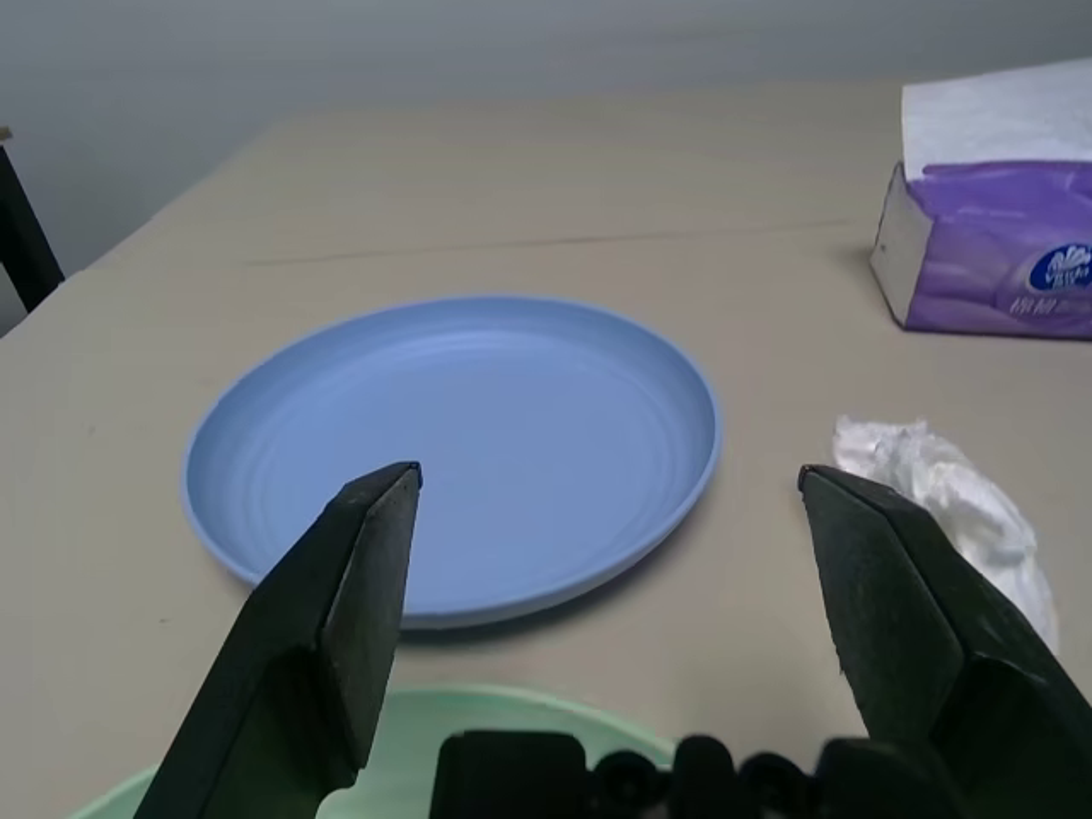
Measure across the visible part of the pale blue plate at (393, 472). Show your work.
Physical size ≈ 17.8 cm
Opposite edges: (186, 505), (721, 422)
Apparent size = √((721 − 186)² + (505 − 422)²) = 541 px
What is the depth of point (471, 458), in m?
0.258
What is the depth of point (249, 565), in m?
0.200
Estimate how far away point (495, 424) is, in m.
0.274
